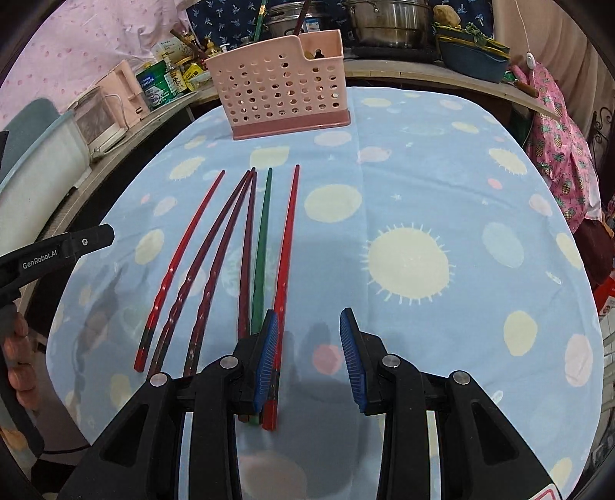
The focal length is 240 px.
Distance of the spot at pixel column 192, row 290 from the lens?
(1) 35 cm
(2) 69 cm
(3) 18 cm
3
is the spot at pixel column 464, row 210 closer than 30 cm to the camera
(1) Yes
(2) No
1
Please estimate how far the spot at pixel column 402, row 320 lies from the spot at pixel column 230, row 369.
(1) 11 cm
(2) 1 cm
(3) 2 cm
(4) 5 cm
1
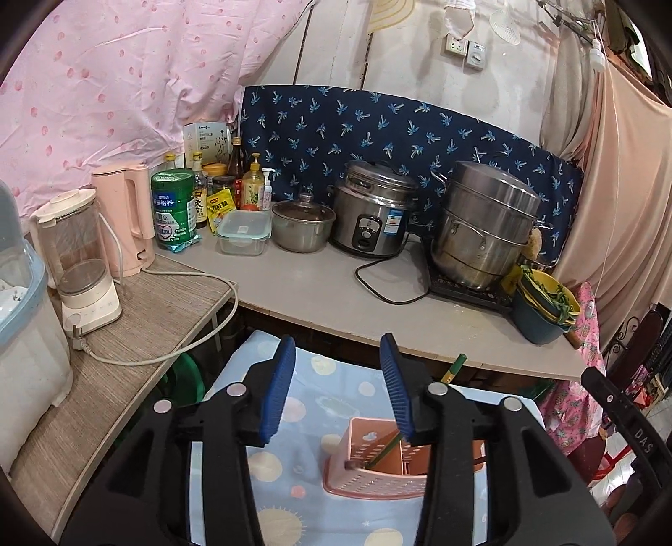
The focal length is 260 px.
Distance of the spot at pixel column 439, row 425 from the lens?
(1) 6 cm
(2) 13 cm
1
is the spot at pixel column 351, row 443 closer than 10 cm to the camera
(1) Yes
(2) No
2
Please estimate how far the spot at pixel column 271, row 240 lies from the spot at pixel column 384, row 288.
(1) 19 cm
(2) 37 cm
(3) 10 cm
2
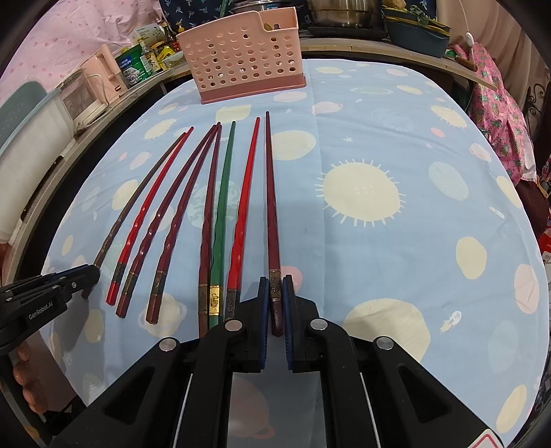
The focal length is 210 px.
Distance of the spot at pixel column 317, row 131 from the lens?
(1) 35 cm
(2) 20 cm
(3) 12 cm
2
is the spot at pixel column 430, row 219 closer than 6 cm to the camera
(1) No
(2) Yes
1
Please estimate how far the spot at pixel column 317, row 131 lies from the spot at pixel column 418, row 134.
(1) 8 cm
(2) 12 cm
2
